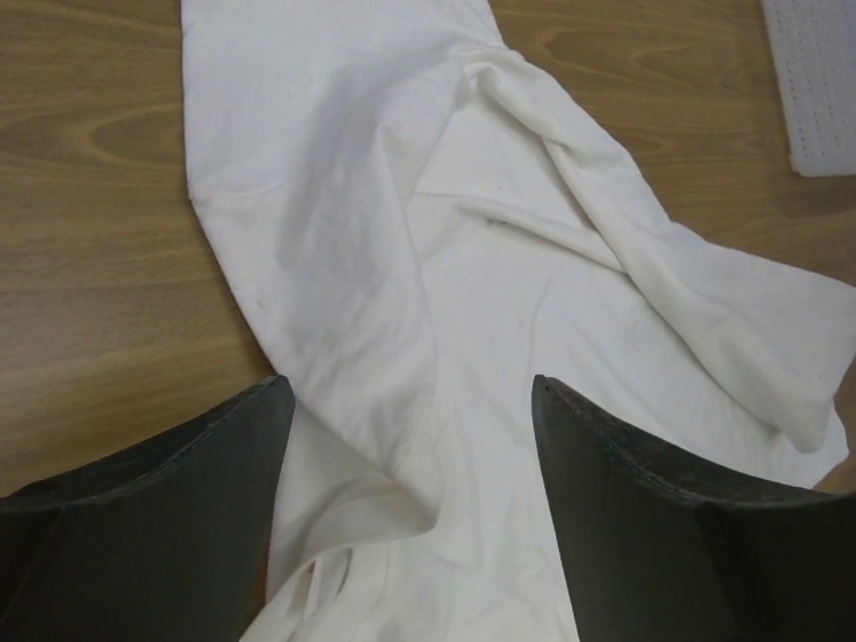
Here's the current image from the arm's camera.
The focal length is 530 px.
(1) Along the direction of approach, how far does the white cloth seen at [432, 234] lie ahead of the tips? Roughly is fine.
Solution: 15cm
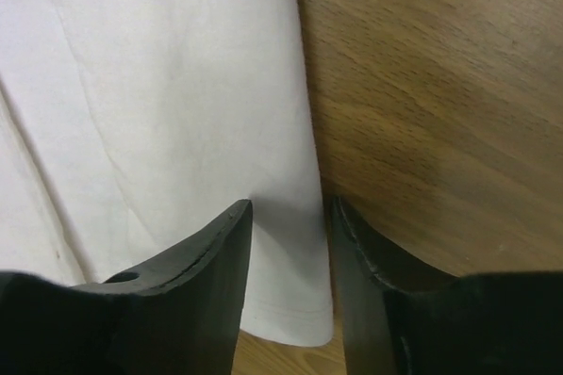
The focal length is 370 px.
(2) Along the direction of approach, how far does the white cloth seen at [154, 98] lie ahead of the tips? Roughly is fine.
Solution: 3cm
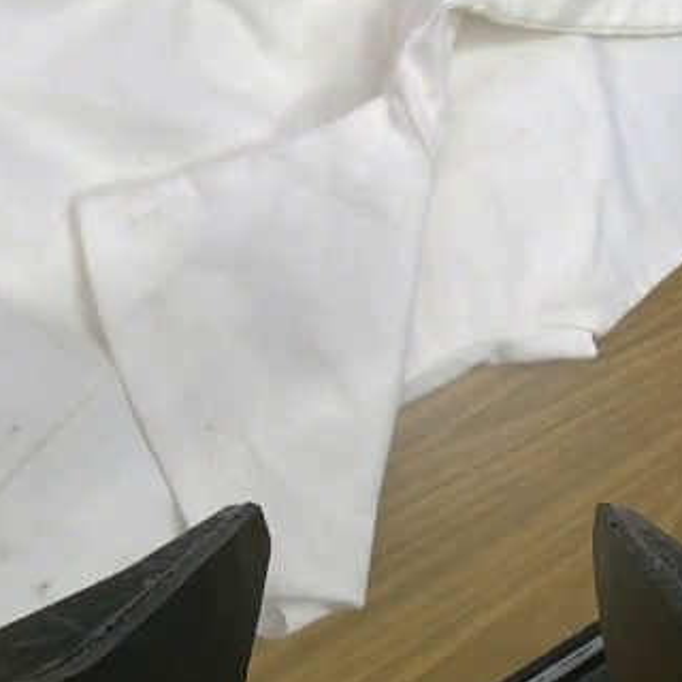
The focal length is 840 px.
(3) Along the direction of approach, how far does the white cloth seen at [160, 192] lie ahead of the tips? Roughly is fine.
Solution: 13cm
